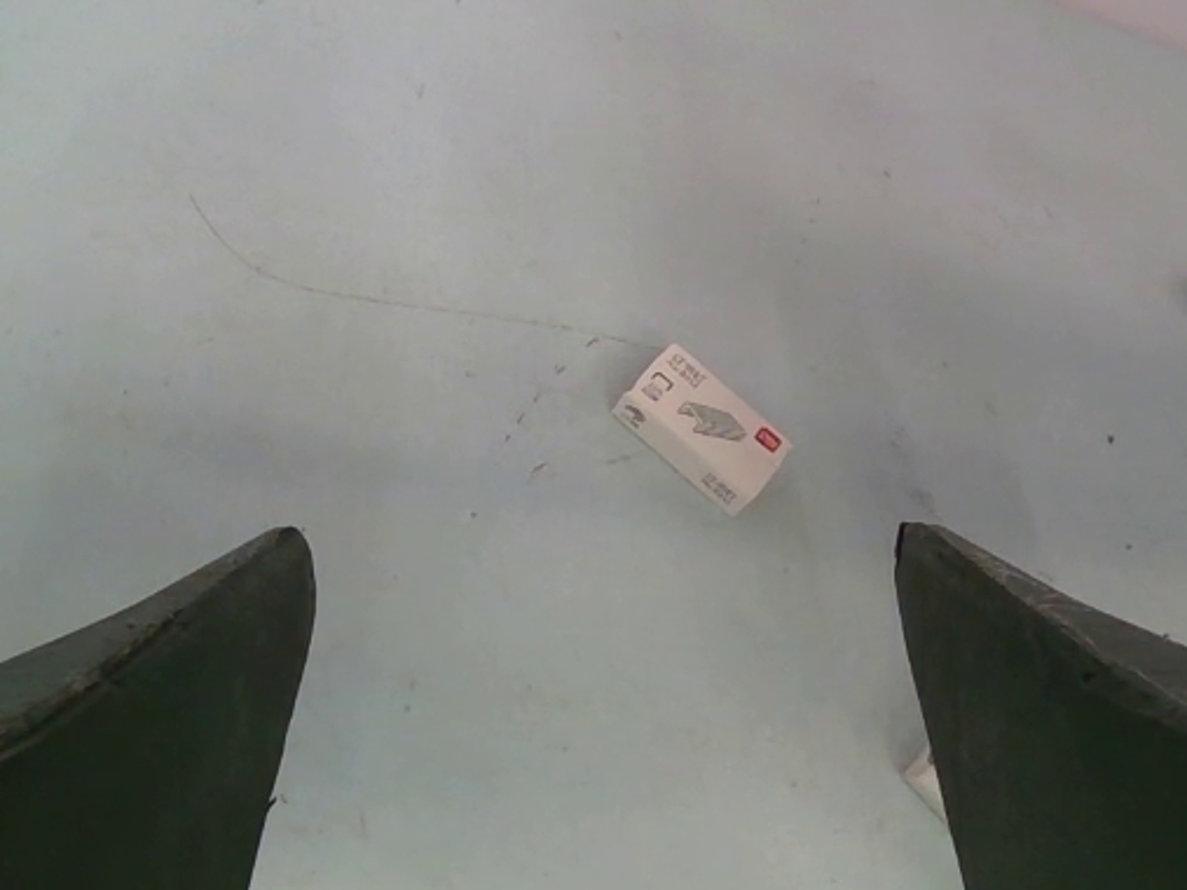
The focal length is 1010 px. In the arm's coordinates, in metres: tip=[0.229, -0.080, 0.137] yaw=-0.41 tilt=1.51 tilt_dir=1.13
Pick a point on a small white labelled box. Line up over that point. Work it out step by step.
Small white labelled box: at (680, 406)
Spot straight below the gripper: (410, 794)
Error right in the picture ≈ 0.071 m
Error up in the picture ≈ 0.127 m
Picture right, in the arm's axes = (cos(yaw), sin(yaw)) = (cos(-0.41), sin(-0.41)) = (0.917, -0.399)
Picture up, in the arm's axes = (-sin(yaw), cos(yaw)) = (0.399, 0.917)
Move = error right × picture right + error up × picture up = 0.071 × (0.917, -0.399) + 0.127 × (0.399, 0.917) = (0.116, 0.088) m
Goal = tip + move = (0.229, -0.080) + (0.116, 0.088) = (0.345, 0.008) m
Distance to move = √(0.116² + 0.088²) = 0.146 m
Lined up before the move (within 0.02 m)? 0.146 ≥ 0.02, so no
